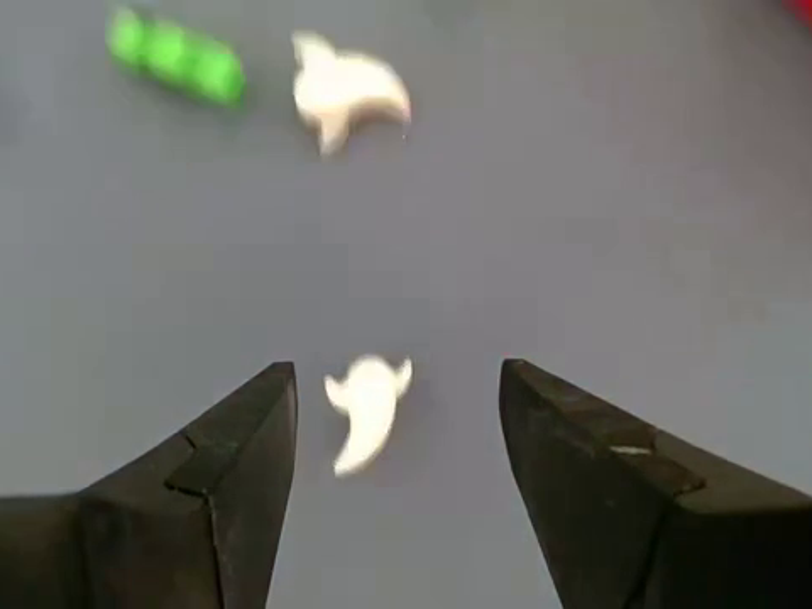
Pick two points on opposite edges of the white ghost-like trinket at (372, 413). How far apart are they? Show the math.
True span ≈ 2.9 cm
Edges: (366, 355), (377, 454)
Span in the image = √((377 − 366)² + (454 − 355)²) = 100 px
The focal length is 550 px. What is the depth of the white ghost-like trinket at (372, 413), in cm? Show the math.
Distance = focal length × true span / span in the image = 550 × 2.9 / 100 = 15.9 cm
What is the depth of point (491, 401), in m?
0.166
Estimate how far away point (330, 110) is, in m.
0.147
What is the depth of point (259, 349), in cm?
16.0
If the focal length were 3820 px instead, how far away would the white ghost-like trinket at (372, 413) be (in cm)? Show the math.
Distance = focal length × true span / span in the image = 3820 × 2.9 / 100 = 110.8 cm
